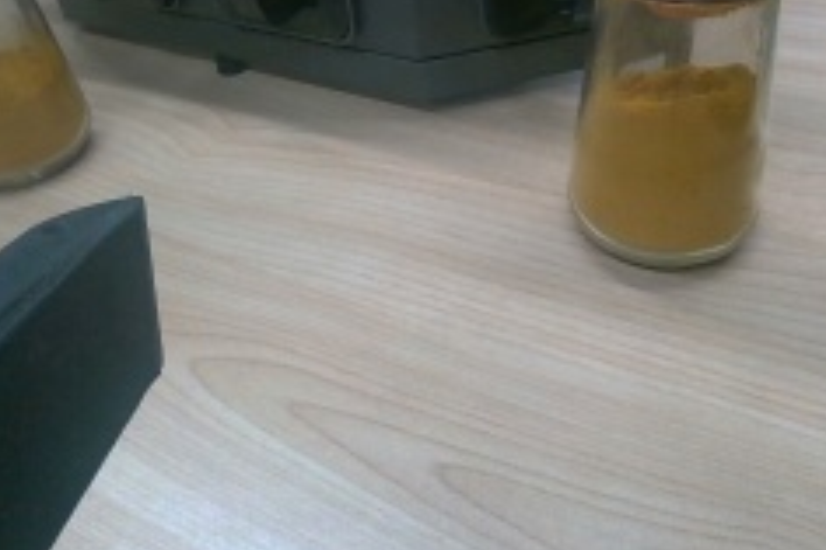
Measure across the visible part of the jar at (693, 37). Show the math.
Physical size ~ 5.5 cm
Endpoints: (594, 21), (771, 50)
Apparent size = sqrt((771 - 594)**2 + (50 - 21)**2) = 179 px
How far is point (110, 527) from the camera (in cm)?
20.5
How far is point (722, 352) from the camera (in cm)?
24.0
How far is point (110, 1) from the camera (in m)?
0.460
